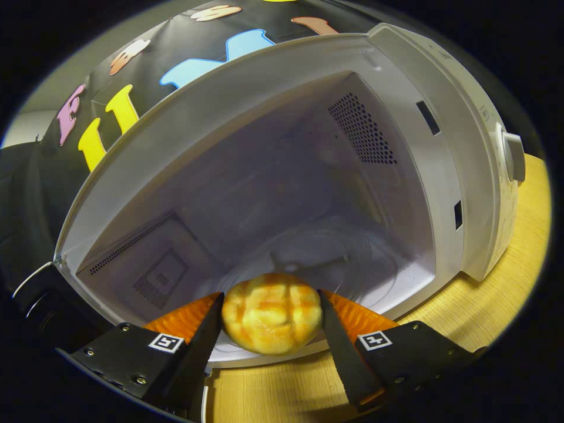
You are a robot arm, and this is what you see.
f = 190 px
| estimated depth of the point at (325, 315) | 10.6 cm |
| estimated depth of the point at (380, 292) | 12.8 cm |
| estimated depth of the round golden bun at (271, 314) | 9.7 cm |
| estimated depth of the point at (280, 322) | 9.5 cm |
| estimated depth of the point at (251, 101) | 6.9 cm |
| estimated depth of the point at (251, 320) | 9.7 cm |
